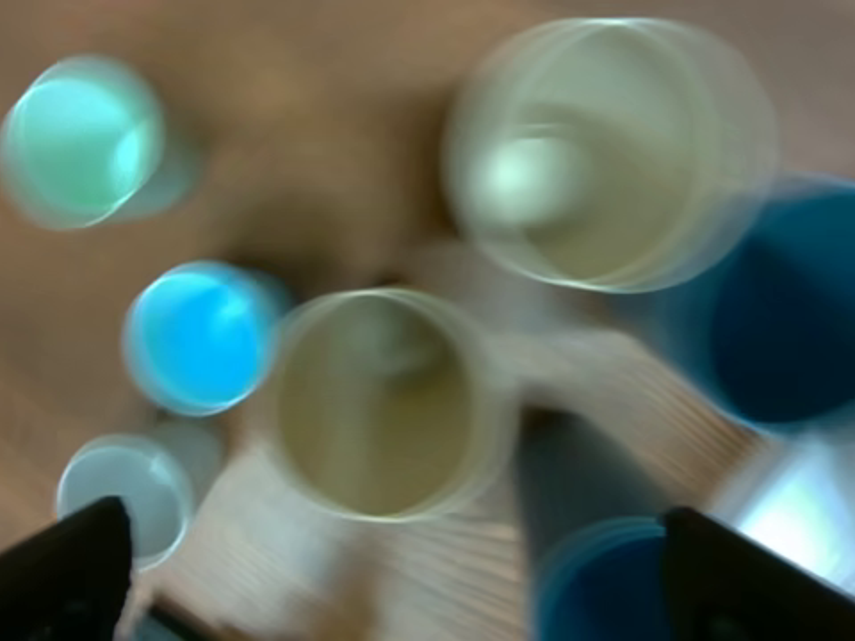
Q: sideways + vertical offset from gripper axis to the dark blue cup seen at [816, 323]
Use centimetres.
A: right by 17, down by 3
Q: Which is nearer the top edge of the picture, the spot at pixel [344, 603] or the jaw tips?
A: the jaw tips
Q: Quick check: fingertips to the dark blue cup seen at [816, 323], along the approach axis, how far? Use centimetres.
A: 14
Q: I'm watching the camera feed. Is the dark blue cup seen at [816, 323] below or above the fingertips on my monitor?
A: above
